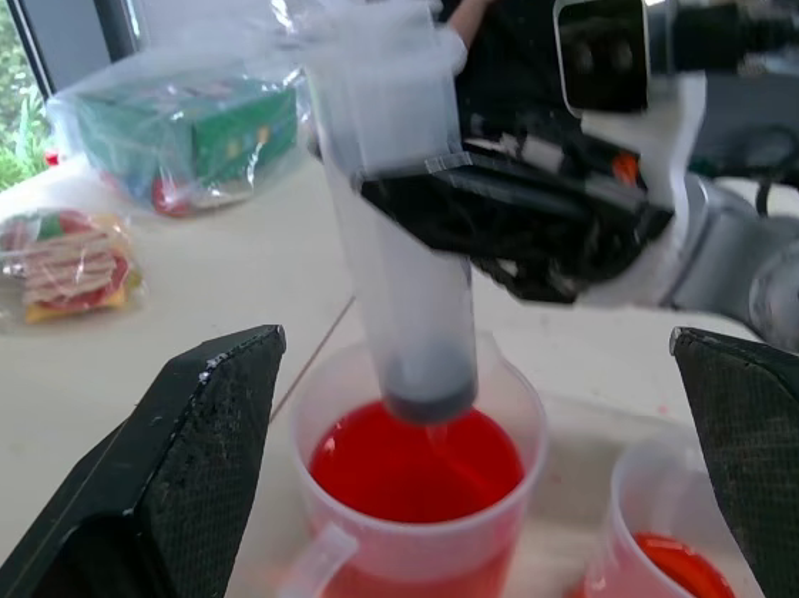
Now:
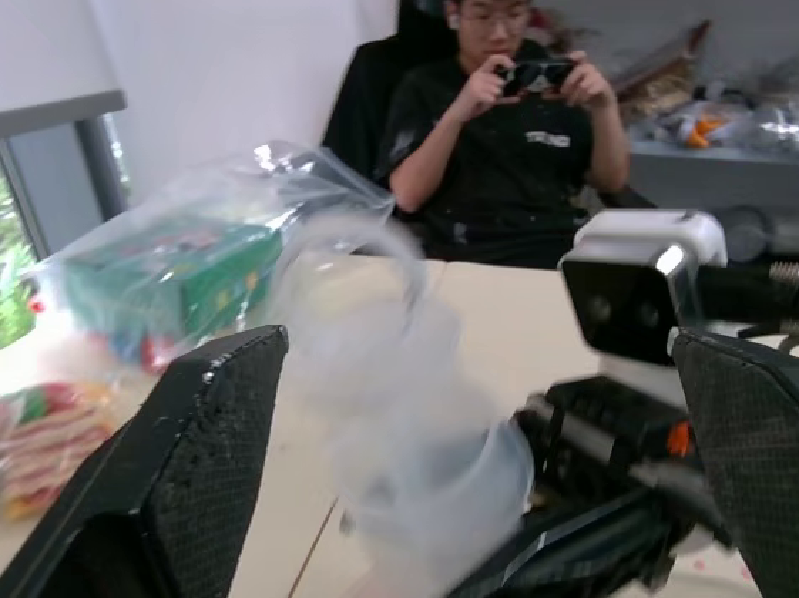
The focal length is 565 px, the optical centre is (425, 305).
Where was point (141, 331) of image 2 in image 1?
[153, 171]
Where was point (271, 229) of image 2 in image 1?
[283, 84]
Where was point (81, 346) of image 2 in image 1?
[94, 183]
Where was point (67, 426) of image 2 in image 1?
[82, 245]
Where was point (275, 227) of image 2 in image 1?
[287, 81]
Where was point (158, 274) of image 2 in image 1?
[169, 113]
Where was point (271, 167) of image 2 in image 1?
[288, 23]
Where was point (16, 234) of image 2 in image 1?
[27, 80]
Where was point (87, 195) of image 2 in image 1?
[99, 44]
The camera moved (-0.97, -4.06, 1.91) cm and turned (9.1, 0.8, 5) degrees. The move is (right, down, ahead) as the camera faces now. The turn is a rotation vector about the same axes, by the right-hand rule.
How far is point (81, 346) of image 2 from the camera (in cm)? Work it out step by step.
Match in image 1: (94, 183)
Lens distortion: small
With the camera's turn undone = (94, 183) rotated by (-9.1, -0.8, -5) degrees = (84, 303)
Parallax in y = 303 - 346 = -43 px
Pixels from centre = 303 - 305 = -2 px
Depth = (focal length * move down - pixels from centre * move ahead) / parallax = (565 * (-4.06) - (-2) * 1.91) / (-43) = (-2293.9 - (-3.82)) / (-43) = -2290.08 / (-43) = 53.3 cm
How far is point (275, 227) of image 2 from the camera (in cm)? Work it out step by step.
Match in image 1: (287, 81)
Lens distortion: small
With the camera's turn undone = (287, 81) rotated by (-9.1, -0.8, -5) degrees = (271, 191)
Parallax in y = 191 - 227 = -36 px
Pixels from centre = 191 - 305 = -114 px
Depth = (focal length * move down - pixels from centre * move ahead) / parallax = (565 * (-4.06) - (-114) * 1.91) / (-36) = (-2293.9 - (-217.74)) / (-36) = -2076.16 / (-36) = 57.7 cm
